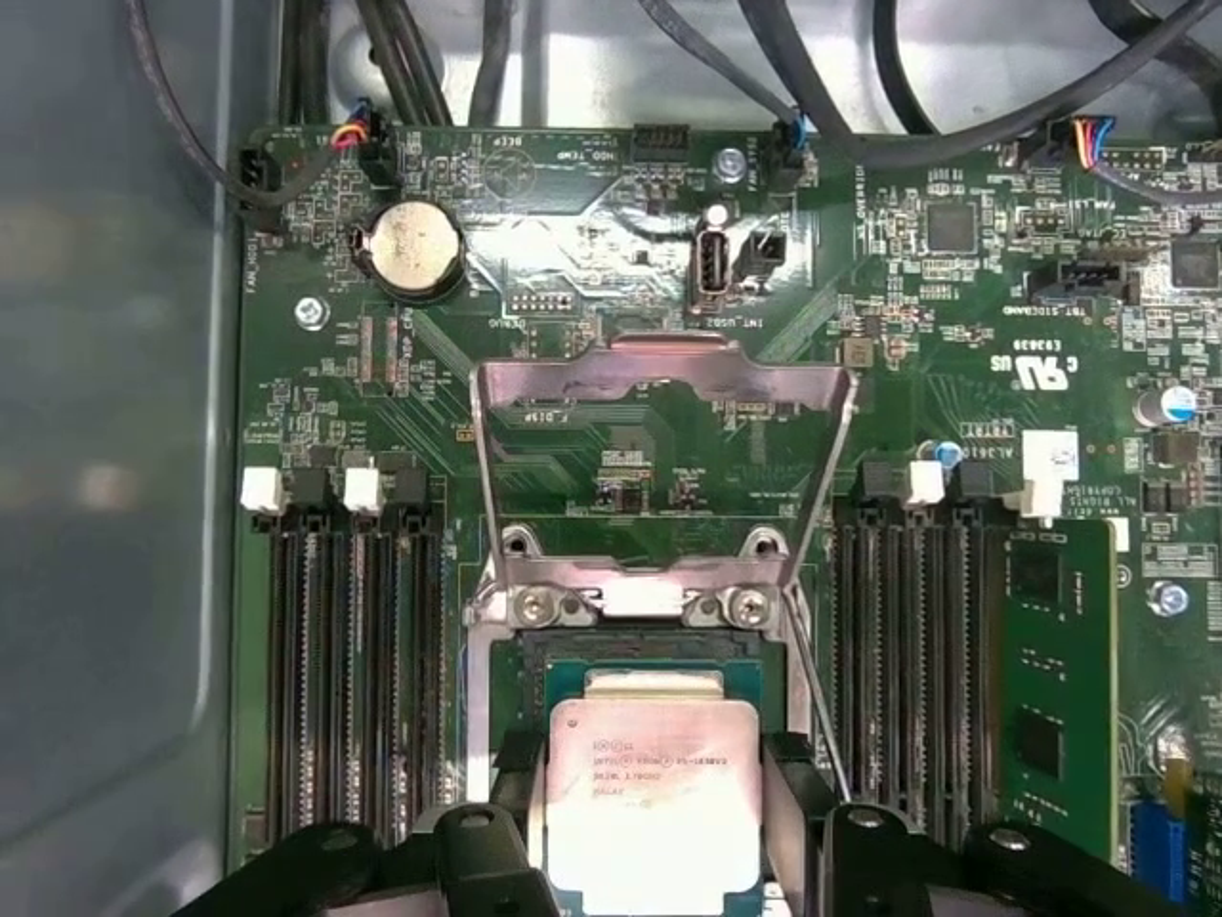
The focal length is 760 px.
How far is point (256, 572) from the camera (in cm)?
16.4
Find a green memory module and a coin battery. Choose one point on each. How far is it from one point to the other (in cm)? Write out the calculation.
Green memory module: at (1051, 690), depth ≈ 14.9 cm
Coin battery: at (415, 251), depth ≈ 16.6 cm
Offset across the image ≈ 15.9 cm
Depth offset = 16.6 − 14.9 = 1.7 cm
Distance = √(offset across the image² + depth offset²) = √(15.9² + 1.7²) = 16.0 cm
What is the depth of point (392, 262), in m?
0.17
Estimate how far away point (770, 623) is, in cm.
16.5
